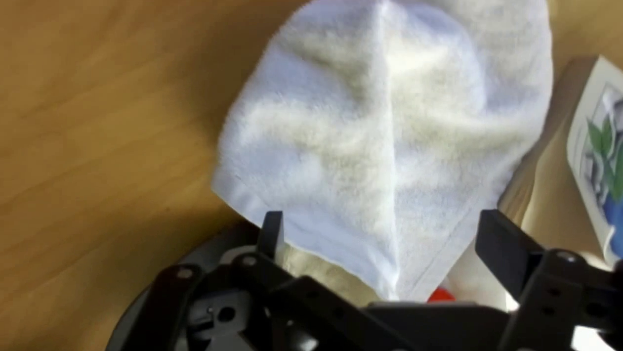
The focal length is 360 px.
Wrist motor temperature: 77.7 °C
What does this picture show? A black gripper is positioned by a creased white towel on a wooden surface, with a box-like item bearing a printed picture at the right edge.
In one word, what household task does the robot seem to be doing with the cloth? Folding
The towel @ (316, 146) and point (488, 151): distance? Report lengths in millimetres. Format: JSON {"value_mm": 115}
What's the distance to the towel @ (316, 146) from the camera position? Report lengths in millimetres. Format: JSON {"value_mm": 208}
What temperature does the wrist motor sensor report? The wrist motor sensor reports 77.7 °C.
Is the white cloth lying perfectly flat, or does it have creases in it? It has creases
